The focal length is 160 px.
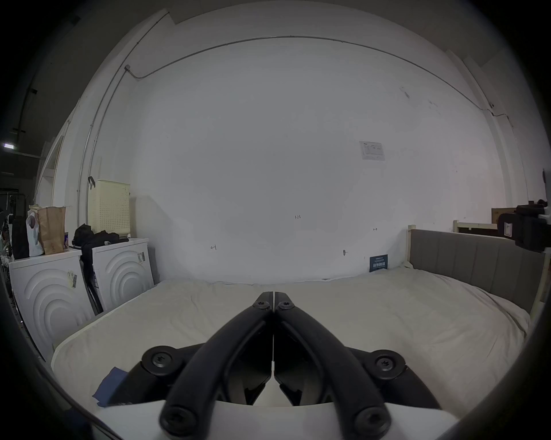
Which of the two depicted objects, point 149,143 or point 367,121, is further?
point 149,143

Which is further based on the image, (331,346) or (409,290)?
(409,290)

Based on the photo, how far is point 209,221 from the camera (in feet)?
3.833

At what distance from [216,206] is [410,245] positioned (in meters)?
1.550

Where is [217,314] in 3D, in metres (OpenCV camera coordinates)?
(-0.273, 0.444, 0.661)

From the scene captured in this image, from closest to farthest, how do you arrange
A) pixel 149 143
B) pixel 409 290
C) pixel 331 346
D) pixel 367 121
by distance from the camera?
pixel 331 346 < pixel 409 290 < pixel 367 121 < pixel 149 143

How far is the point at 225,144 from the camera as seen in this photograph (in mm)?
1154

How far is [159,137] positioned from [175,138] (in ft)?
0.779

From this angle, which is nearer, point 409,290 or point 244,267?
point 409,290

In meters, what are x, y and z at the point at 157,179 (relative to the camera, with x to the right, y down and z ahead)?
(-1.057, -0.370, 1.193)

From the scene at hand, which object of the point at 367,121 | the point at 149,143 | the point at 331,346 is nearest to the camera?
the point at 331,346

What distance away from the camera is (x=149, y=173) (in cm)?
119.9

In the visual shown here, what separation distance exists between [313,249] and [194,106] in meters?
1.645

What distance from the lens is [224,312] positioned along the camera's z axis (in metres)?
0.686

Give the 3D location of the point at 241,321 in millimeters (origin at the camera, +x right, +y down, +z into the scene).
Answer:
(-18, 52, 72)

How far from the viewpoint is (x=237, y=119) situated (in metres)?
1.144

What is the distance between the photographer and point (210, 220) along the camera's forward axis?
1168mm

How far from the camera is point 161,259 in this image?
1.197 meters

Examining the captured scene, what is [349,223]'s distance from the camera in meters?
1.119

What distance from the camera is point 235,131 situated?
3.765 feet

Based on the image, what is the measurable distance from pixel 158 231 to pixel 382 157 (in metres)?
2.004

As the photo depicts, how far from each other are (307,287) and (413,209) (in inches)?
44.19

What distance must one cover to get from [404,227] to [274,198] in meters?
1.106
